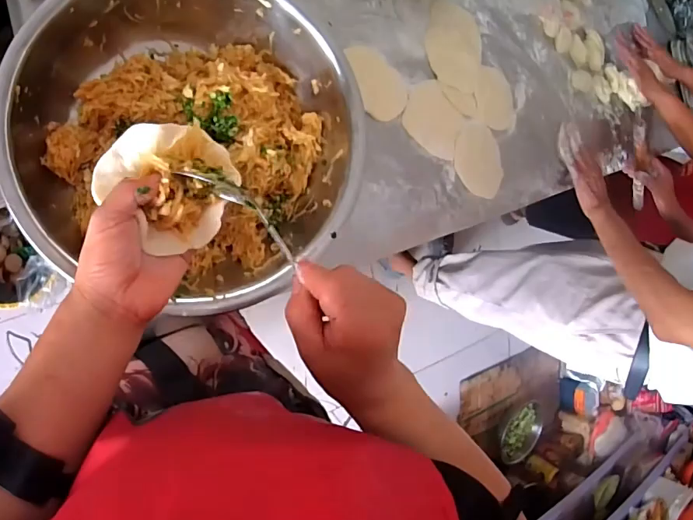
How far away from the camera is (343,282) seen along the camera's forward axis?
0.302m

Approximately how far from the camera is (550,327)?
93.5 cm

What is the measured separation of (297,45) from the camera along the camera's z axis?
49.0 cm

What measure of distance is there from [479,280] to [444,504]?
38.19 inches

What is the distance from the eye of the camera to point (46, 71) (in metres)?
0.370

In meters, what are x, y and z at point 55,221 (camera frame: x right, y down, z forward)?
(-0.277, -0.041, 0.399)

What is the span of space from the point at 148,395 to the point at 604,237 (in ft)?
2.519

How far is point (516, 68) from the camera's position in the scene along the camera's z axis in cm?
80.9

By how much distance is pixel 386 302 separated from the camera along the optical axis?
0.330 meters

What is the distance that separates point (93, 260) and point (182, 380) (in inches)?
6.73

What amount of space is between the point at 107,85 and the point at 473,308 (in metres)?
0.967

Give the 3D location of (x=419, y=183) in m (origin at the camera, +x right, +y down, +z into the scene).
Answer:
(0.107, -0.107, 0.666)

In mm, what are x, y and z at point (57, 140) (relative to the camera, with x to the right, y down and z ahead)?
(-271, -123, 390)

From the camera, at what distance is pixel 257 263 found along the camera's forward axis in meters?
0.479

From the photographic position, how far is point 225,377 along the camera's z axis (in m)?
0.447

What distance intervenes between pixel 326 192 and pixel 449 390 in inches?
62.25

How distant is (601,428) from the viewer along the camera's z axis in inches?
88.99
